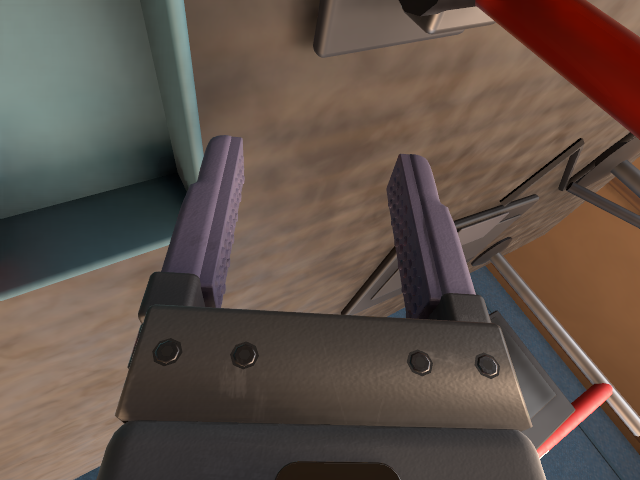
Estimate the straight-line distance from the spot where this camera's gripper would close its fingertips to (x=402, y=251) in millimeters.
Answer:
41

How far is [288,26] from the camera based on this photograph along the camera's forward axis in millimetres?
177

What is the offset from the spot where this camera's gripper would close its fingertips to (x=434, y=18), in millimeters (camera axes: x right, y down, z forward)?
(46, -64, 24)

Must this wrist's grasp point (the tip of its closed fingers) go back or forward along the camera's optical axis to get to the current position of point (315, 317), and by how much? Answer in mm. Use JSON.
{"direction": "back", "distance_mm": 56}

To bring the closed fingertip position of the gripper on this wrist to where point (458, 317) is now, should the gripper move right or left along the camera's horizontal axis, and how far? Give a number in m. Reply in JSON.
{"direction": "right", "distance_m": 0.032}

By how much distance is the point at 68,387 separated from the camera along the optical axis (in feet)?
1.232

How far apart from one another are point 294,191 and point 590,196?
65.5 centimetres

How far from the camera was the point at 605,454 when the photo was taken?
8.181ft

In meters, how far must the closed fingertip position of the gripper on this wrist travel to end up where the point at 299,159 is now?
0.140

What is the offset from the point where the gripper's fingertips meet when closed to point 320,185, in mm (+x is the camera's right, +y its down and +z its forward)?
(1, -19, 178)

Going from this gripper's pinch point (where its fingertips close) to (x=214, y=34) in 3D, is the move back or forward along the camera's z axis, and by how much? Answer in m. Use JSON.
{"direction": "forward", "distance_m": 0.035}

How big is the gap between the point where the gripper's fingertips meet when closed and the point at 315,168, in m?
0.157

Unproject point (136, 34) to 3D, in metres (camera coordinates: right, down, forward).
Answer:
(-0.067, -0.076, 0.138)

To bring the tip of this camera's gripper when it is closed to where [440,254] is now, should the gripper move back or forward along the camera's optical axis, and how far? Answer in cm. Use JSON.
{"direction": "back", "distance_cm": 3.0}

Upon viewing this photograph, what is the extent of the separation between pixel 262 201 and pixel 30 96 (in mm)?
160

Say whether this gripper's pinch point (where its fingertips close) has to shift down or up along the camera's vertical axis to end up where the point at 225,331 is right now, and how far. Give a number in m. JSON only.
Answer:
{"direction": "down", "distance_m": 0.042}

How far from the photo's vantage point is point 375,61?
22.4cm

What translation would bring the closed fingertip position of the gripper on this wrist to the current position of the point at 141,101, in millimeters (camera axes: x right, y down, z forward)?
(-76, -33, 32)

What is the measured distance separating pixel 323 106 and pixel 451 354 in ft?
0.638

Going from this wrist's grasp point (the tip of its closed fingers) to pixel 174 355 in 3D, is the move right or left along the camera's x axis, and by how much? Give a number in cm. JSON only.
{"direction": "left", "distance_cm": 2.4}
